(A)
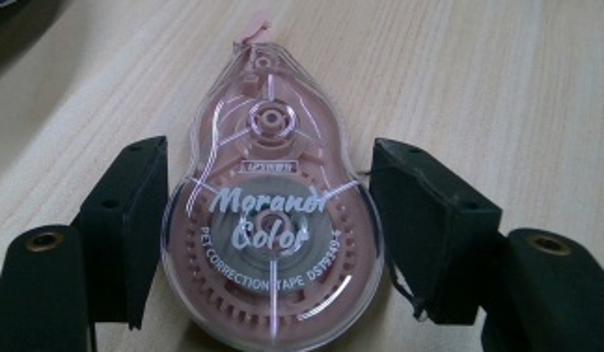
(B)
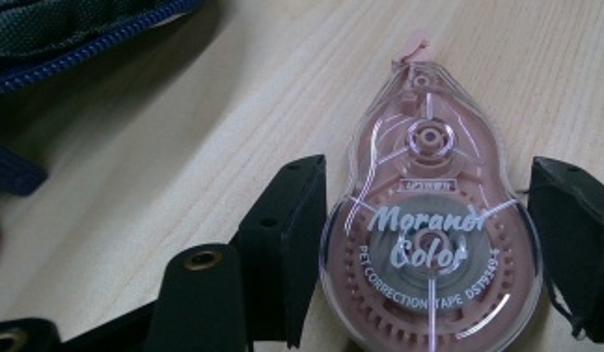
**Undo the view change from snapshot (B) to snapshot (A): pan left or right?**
Left

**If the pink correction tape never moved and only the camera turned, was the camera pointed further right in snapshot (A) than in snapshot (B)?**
Yes

